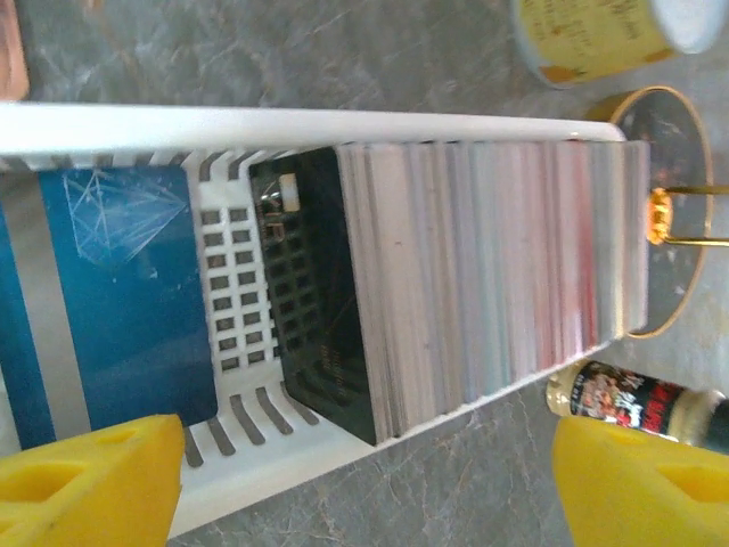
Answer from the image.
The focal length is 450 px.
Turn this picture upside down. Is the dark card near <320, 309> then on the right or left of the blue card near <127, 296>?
left
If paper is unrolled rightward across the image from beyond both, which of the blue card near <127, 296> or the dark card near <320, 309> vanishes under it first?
the blue card
